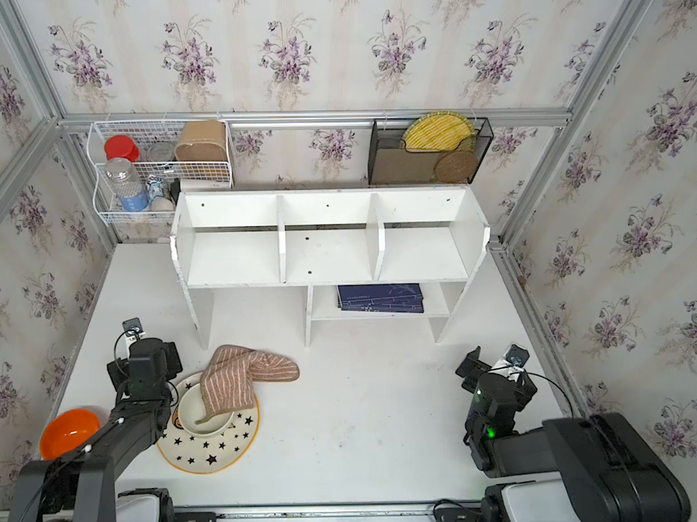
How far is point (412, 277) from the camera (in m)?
0.823
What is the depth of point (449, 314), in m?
0.919
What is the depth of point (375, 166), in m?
0.977
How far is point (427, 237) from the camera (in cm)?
91.7
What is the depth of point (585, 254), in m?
0.989
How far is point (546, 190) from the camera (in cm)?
111.2
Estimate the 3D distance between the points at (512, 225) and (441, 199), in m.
0.519
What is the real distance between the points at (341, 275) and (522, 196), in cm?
68.3
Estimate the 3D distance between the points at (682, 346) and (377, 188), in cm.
62.7
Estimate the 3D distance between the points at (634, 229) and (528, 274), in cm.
35.4
